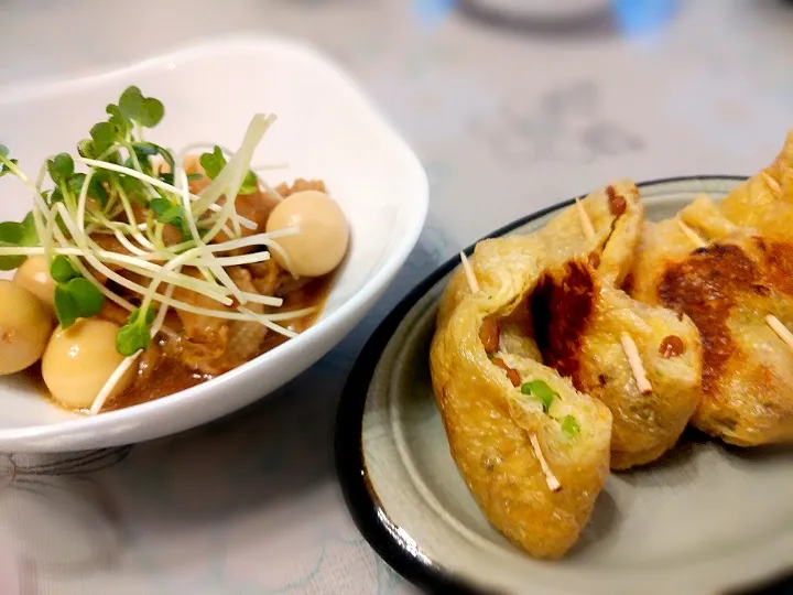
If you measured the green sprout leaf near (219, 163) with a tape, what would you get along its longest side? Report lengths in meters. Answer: 0.018m
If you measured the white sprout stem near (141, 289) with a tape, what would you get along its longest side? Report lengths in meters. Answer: 0.060m
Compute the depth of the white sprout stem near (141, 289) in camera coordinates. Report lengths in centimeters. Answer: 26.2cm
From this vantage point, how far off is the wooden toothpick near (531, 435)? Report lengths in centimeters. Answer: 23.5cm
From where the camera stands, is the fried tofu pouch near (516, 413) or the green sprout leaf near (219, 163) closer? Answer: the fried tofu pouch
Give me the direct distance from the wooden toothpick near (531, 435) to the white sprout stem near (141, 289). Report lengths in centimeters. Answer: 10.2cm
